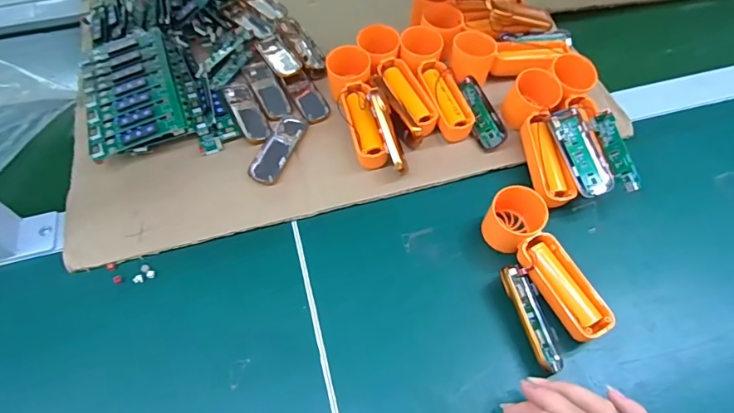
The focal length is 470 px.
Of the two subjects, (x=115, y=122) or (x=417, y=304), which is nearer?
(x=417, y=304)

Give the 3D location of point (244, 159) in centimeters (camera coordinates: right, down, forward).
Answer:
(-11.6, -4.4, 44.0)

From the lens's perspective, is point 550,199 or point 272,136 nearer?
point 550,199

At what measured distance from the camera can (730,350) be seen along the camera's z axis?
1.173 ft

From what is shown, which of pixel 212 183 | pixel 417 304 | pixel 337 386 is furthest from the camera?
pixel 212 183

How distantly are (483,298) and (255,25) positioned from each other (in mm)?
395

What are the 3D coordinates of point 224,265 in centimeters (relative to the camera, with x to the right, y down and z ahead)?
(-12.2, 5.1, 39.8)

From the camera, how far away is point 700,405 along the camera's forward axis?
33.8cm

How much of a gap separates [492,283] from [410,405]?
118 mm

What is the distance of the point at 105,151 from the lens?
0.418m

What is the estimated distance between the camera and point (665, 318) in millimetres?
371

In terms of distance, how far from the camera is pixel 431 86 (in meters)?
0.458

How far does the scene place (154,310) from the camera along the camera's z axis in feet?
1.246

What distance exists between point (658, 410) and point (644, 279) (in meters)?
0.104

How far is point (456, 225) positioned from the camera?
41.1 cm

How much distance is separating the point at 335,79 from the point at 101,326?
298mm

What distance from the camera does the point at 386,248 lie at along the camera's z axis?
1.327ft

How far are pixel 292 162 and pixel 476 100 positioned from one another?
190 mm

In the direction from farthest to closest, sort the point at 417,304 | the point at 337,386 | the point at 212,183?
the point at 212,183 > the point at 417,304 > the point at 337,386

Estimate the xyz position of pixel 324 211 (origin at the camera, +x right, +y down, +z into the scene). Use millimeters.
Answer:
(-38, 5, 417)

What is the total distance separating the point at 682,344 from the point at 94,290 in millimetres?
470

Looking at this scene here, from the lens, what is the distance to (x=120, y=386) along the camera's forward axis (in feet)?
1.137

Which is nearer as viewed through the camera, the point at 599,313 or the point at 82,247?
the point at 599,313
